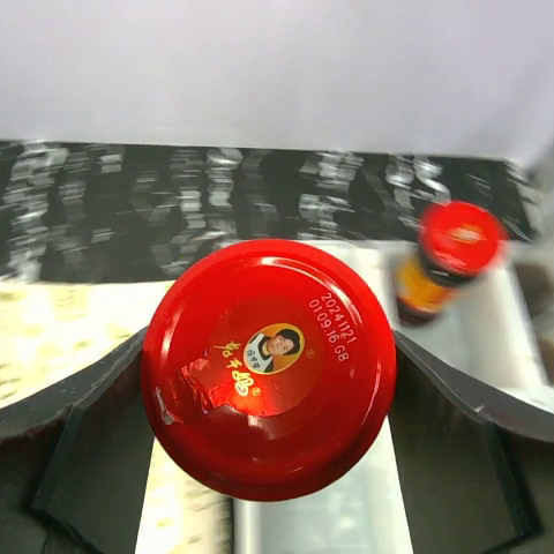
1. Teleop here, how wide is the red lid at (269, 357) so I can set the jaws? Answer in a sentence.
A grasp on the red lid at (269, 357) requires a jaw opening of about 2.5 inches.
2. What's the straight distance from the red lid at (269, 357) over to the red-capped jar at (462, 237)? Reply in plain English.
Straight-line distance, the red lid at (269, 357) to the red-capped jar at (462, 237): 11.5 inches.
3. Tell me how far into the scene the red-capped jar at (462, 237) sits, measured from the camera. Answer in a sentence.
The range from the camera to the red-capped jar at (462, 237) is 14.1 inches.
